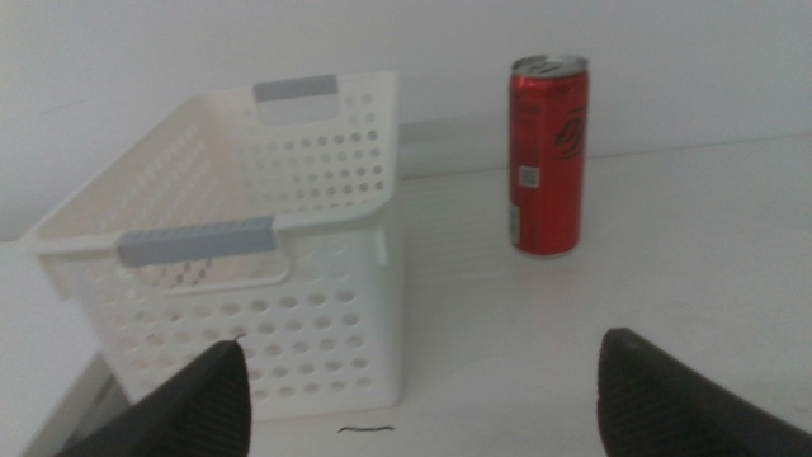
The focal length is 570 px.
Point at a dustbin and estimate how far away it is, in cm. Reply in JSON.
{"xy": [317, 292], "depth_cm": 27.2}
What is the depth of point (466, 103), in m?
0.598
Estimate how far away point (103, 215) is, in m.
0.333
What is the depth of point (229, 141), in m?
0.498
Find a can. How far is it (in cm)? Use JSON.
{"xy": [548, 155], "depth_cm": 40.9}
